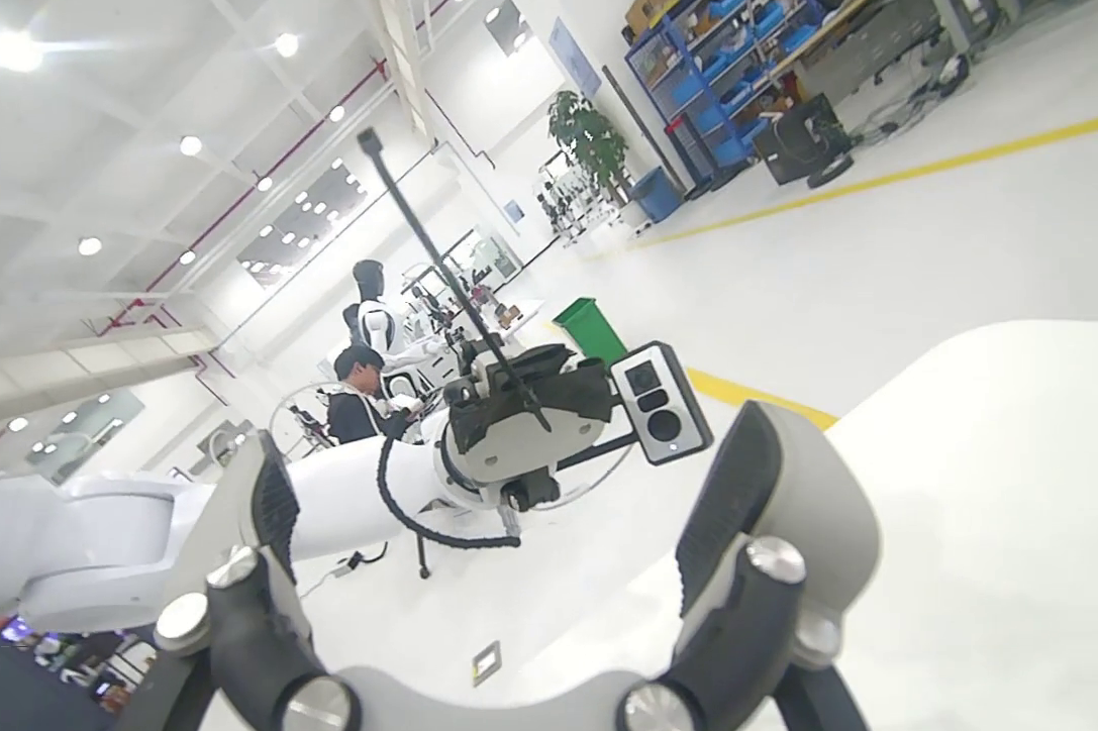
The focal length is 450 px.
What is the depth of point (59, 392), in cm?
499.8
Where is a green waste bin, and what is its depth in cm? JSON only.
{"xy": [581, 318], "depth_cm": 257.7}
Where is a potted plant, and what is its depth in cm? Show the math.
Position in the image: (581, 129)
Opposite edges: (553, 100), (626, 180)
Size in pixels = sqrt((626 - 553)^2 + (180 - 100)^2) = 108 px
Real size: about 114.5 cm
Distance from the camera = focal length * real size / size in pixels = 450 * 114.5 / 108 = 477.1 cm
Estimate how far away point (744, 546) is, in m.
0.073
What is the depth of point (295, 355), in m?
6.397
